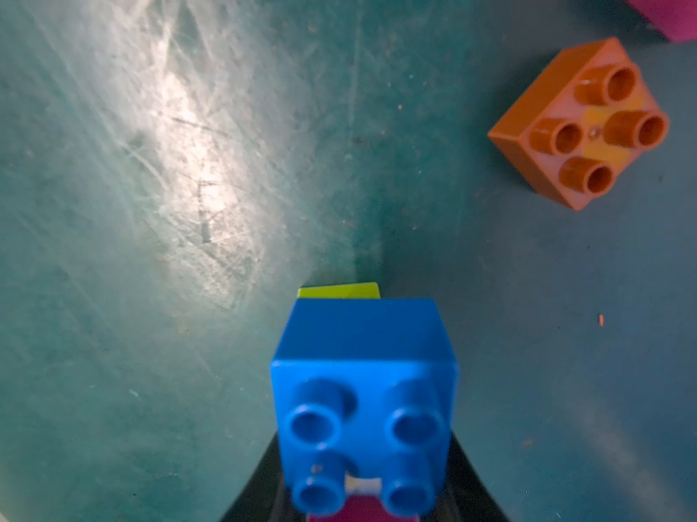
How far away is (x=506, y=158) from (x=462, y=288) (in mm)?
48

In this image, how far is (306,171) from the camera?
3.88 inches

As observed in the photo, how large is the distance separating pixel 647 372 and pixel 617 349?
26mm

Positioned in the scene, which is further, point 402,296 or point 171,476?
point 171,476

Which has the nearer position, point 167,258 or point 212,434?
point 167,258

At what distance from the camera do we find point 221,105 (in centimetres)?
9.0

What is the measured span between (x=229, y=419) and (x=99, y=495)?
0.09 meters

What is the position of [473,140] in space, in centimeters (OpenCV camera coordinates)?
(4.2, -3.8, 9.7)

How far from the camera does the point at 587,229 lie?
112 millimetres

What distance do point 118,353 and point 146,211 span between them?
6.3cm

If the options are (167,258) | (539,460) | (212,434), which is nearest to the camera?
(167,258)

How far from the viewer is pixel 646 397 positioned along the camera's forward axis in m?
0.15

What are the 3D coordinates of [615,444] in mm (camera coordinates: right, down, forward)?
(151, 97, 164)

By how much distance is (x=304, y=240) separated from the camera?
0.356 ft

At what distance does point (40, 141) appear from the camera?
0.09m

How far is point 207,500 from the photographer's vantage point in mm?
166

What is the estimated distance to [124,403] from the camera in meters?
0.14

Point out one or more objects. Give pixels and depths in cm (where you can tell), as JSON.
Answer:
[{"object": "orange studded plastic brick", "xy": [581, 126], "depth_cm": 7.6}, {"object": "lime green plastic brick", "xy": [339, 291]}, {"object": "dark blue studded plastic brick", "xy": [364, 361], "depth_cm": 6.2}]
